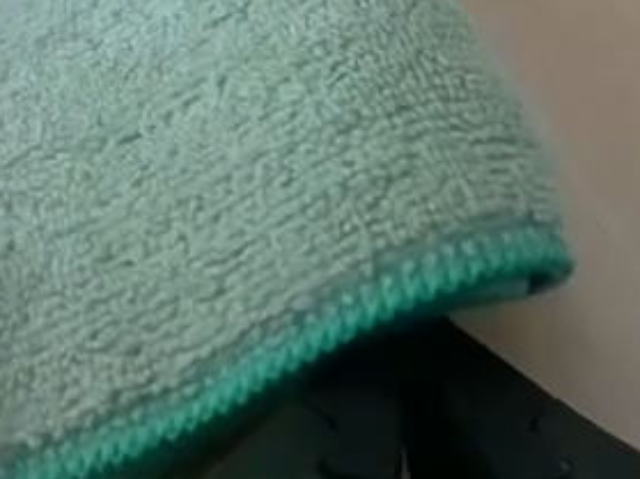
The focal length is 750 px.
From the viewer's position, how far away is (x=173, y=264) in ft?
0.303

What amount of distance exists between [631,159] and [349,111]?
0.050m

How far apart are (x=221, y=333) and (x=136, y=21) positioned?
0.051 m

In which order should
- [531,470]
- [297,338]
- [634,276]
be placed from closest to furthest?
[531,470]
[297,338]
[634,276]

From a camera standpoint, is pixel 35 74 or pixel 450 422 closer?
pixel 450 422

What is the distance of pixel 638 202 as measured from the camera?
0.367 ft

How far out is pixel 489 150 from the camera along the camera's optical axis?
0.290ft

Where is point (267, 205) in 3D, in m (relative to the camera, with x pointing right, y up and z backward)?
(-0.006, 0.004, -0.091)

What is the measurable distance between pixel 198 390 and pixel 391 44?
0.049 m

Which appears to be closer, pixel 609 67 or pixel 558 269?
pixel 558 269

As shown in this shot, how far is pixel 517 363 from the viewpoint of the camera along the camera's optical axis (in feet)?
0.348

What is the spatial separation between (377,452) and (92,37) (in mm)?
77

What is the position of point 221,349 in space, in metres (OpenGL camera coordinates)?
(-0.011, -0.013, -0.086)

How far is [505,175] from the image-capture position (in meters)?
0.087

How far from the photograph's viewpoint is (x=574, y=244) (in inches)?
4.36

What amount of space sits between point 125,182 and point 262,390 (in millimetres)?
35

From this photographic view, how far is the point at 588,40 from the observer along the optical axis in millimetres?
122

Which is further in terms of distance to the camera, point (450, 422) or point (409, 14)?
point (409, 14)

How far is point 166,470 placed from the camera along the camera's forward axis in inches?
3.46

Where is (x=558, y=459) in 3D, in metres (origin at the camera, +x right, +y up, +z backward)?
(0.020, -0.019, -0.062)

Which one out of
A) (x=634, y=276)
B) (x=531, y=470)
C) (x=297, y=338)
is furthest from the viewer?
(x=634, y=276)

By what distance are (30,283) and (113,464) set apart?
2.7cm

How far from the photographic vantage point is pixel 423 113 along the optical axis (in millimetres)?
90
